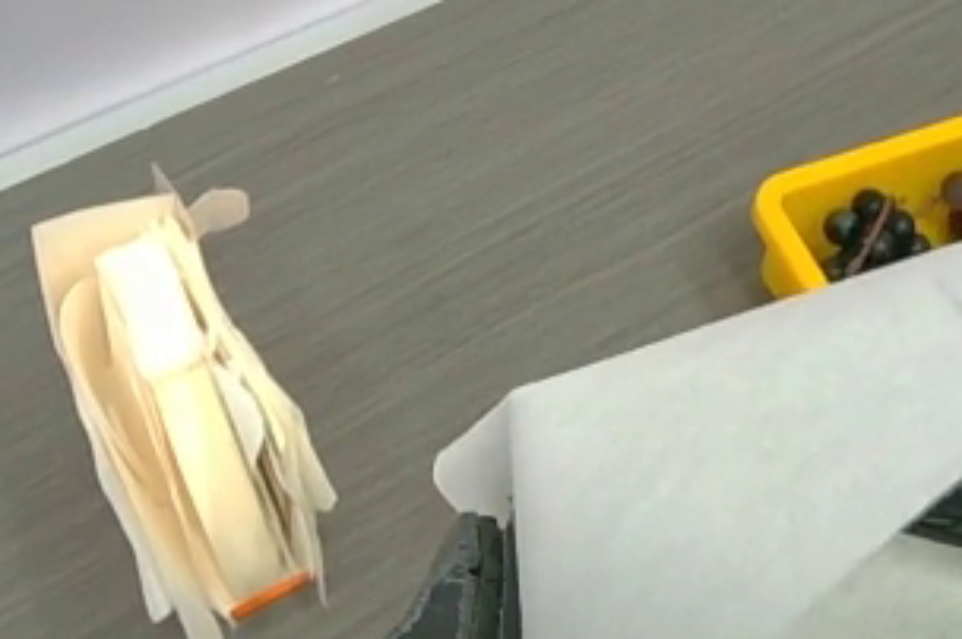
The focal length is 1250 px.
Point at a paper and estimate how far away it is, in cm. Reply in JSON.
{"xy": [210, 466], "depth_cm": 47.6}
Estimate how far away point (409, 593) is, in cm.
54.4
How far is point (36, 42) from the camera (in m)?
0.611
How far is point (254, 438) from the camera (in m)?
0.455
